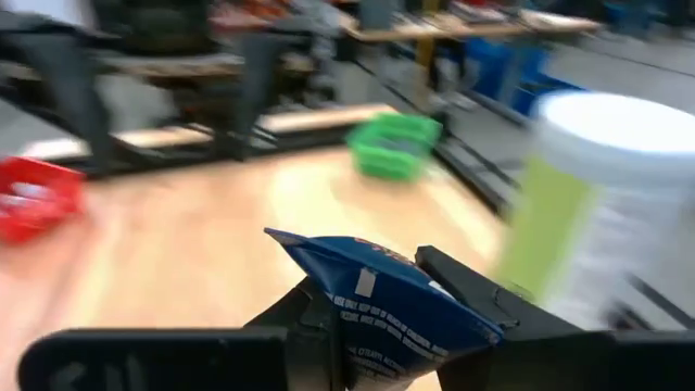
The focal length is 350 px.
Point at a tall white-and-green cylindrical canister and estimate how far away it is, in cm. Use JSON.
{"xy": [609, 178], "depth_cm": 22.6}
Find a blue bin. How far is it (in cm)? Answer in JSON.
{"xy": [522, 108], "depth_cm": 290.5}
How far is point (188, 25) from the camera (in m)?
0.209
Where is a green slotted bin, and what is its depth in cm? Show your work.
Location: (402, 140)
Opposite edges: (347, 143), (431, 149)
Size in the image = √((431 − 347)² + (149 − 143)²) = 84 px
Actual size ≈ 14.5 cm
Distance = focal length × actual size ÷ size in the image = 350 × 14.5 ÷ 84 = 60.4 cm
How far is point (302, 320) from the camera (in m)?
0.061
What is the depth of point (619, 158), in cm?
21.9
